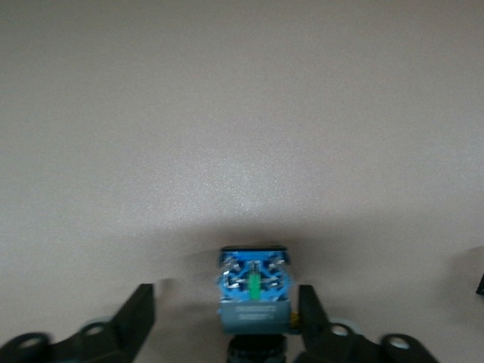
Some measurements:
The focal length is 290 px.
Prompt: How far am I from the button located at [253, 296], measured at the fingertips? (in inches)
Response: That's about 1.3 in.

